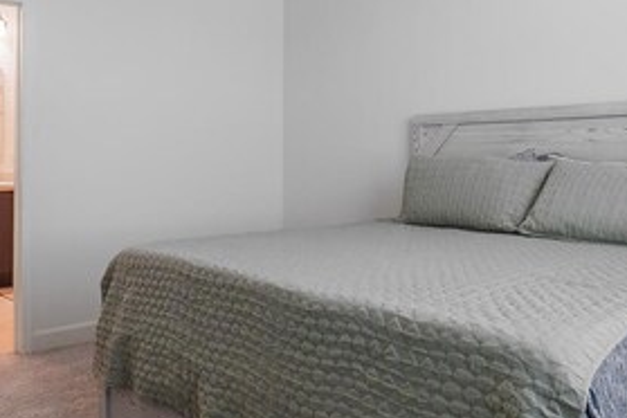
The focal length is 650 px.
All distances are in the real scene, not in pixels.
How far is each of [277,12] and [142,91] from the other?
4.01 ft

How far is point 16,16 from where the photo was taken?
11.5 feet

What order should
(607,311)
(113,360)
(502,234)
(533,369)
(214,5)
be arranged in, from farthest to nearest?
(214,5), (502,234), (113,360), (607,311), (533,369)

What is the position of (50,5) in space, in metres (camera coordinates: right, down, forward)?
(-1.44, -1.12, 3.56)

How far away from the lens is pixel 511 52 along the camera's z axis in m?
3.30

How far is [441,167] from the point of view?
123 inches

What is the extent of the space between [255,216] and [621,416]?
3555 millimetres

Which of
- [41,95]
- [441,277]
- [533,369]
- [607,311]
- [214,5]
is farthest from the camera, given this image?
[214,5]

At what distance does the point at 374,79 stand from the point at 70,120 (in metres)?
1.80

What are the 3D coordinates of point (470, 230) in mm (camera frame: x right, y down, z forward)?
(702, 88, 2877)

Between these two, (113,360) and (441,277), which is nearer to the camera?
(441,277)

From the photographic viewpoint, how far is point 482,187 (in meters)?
2.89

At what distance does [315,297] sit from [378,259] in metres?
0.55

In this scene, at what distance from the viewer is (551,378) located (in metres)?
1.08

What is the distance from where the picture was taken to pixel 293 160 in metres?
4.61

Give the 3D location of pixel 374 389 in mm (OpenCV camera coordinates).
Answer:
(127, 368, 1359)

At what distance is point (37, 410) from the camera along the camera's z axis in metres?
2.78

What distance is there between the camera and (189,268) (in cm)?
197

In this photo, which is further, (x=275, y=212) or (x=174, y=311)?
(x=275, y=212)

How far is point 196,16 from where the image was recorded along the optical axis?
417 cm

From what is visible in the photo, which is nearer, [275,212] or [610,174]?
[610,174]

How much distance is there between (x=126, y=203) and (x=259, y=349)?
2507 millimetres

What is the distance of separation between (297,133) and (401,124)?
0.93m
